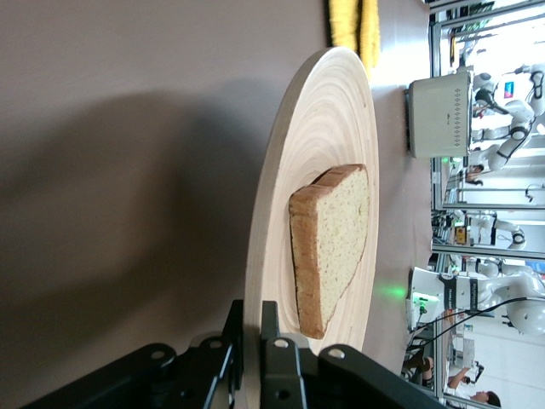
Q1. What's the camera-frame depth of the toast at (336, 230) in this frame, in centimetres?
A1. Around 26.0 centimetres.

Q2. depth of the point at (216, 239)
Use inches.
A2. I'd estimate 10.9 inches.

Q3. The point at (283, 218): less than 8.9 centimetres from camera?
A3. no

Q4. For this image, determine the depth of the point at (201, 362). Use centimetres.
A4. That's 10.6 centimetres.

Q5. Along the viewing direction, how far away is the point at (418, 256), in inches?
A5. Depth: 51.5 inches.

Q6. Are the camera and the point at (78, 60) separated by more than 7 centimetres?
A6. yes

